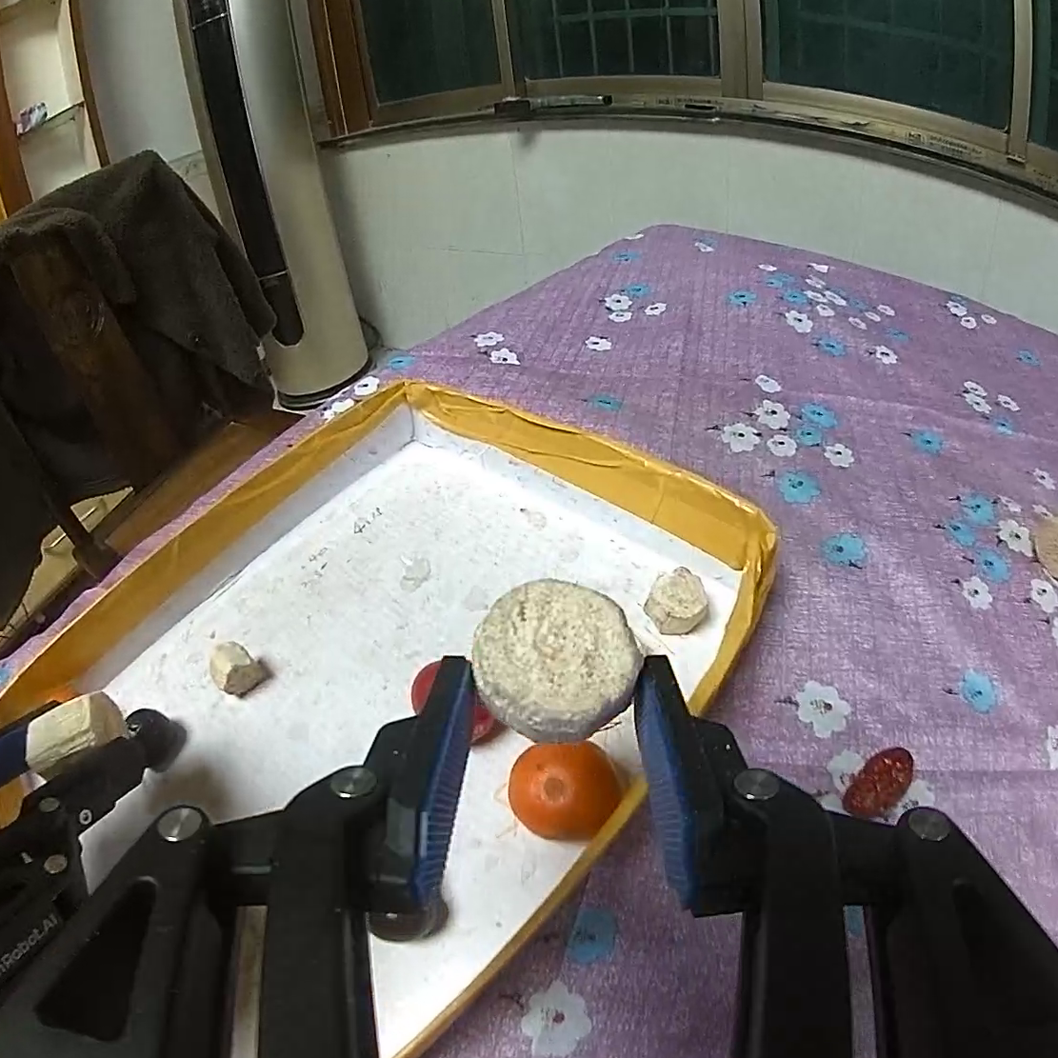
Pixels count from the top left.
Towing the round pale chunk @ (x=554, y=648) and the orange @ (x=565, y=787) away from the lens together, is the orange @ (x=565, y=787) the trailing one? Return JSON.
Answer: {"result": "no"}
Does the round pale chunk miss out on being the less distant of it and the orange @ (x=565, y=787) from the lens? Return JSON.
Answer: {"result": "no"}
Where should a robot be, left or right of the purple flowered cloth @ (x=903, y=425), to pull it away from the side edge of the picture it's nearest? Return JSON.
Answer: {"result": "left"}
